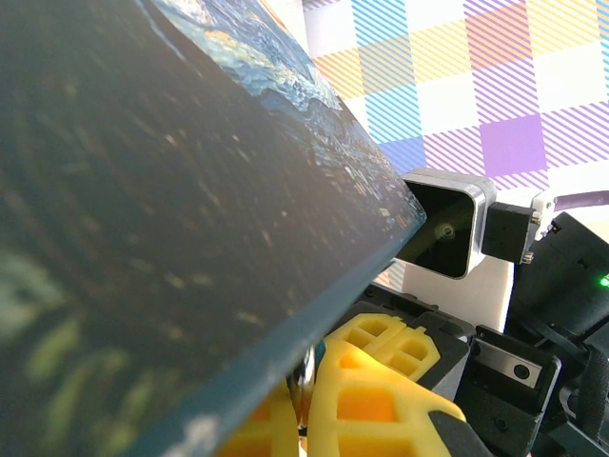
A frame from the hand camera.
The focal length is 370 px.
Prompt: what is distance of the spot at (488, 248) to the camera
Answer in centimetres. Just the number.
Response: 16

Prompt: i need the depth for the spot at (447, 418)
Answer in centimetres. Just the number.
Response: 6

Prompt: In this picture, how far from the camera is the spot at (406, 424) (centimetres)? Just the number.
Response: 6

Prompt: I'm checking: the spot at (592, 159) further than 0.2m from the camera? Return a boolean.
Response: true

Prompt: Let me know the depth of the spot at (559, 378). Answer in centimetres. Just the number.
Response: 21

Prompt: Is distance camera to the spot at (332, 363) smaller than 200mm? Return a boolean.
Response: true

